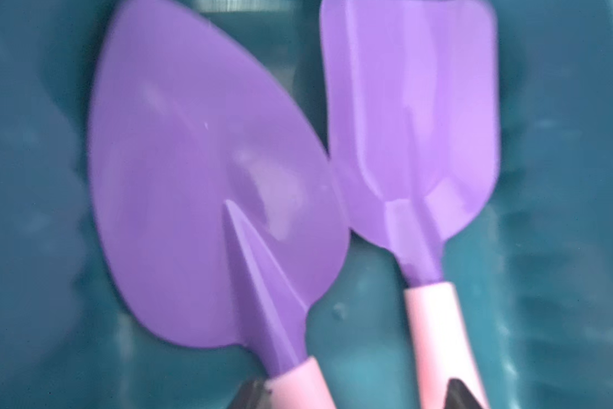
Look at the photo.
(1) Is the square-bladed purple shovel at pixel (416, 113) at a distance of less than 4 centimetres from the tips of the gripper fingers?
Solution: nope
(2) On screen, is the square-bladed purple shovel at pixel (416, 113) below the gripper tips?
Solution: nope
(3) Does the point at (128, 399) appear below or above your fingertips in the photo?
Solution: below
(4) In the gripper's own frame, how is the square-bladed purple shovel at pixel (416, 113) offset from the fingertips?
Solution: right 2.4 centimetres, up 4.5 centimetres, forward 6.4 centimetres
